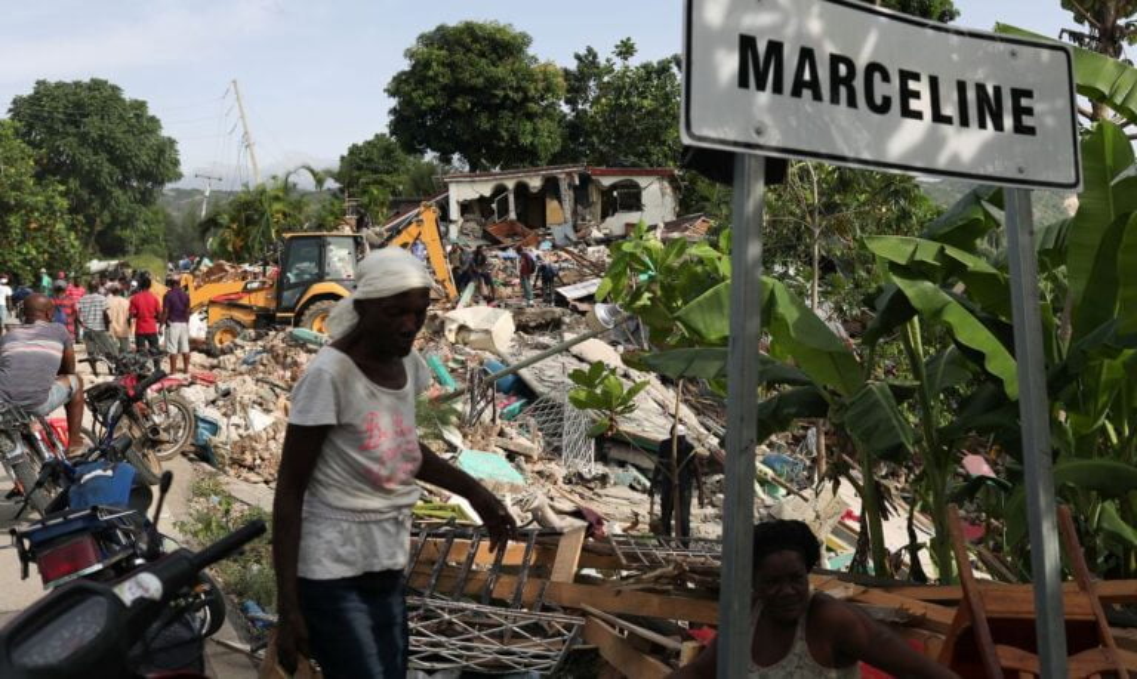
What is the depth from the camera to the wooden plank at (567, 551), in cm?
520.7
